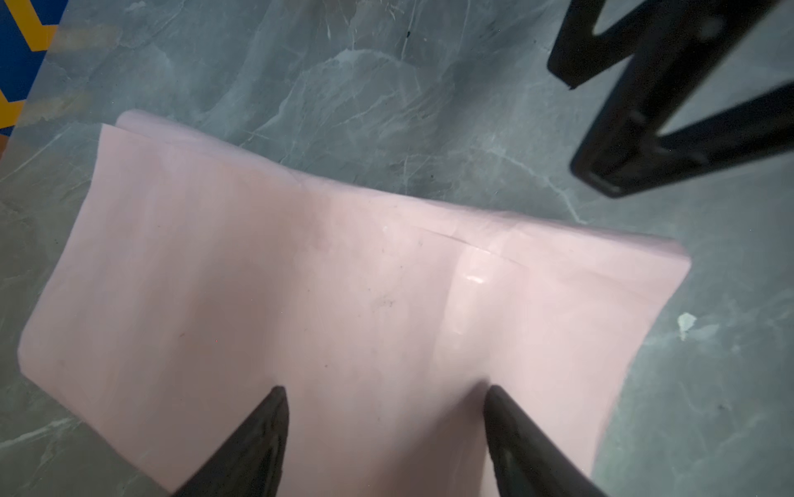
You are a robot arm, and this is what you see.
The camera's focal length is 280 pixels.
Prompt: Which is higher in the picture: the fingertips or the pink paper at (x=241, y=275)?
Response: the pink paper at (x=241, y=275)

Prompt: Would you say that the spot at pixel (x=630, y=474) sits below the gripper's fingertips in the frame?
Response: yes

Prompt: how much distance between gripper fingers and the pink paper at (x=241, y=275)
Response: 7.6 cm

